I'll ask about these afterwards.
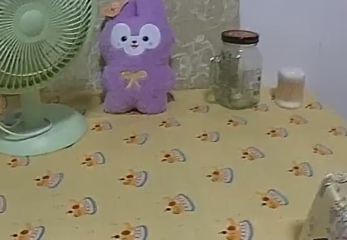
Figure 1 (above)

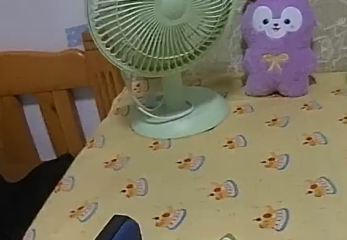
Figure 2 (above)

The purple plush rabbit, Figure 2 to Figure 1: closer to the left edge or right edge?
left edge
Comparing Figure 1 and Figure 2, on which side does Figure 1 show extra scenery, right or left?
right
